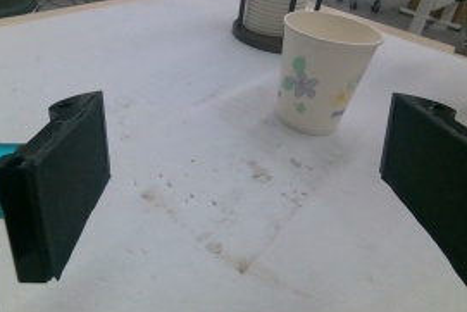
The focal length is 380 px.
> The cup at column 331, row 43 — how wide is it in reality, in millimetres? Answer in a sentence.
Side to side, the width of the cup at column 331, row 43 is about 57 mm.
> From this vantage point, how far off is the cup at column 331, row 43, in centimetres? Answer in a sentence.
The depth of the cup at column 331, row 43 is 25.2 cm.
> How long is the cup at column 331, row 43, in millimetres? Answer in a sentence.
The longest visible dimension of the cup at column 331, row 43 is 97 mm.
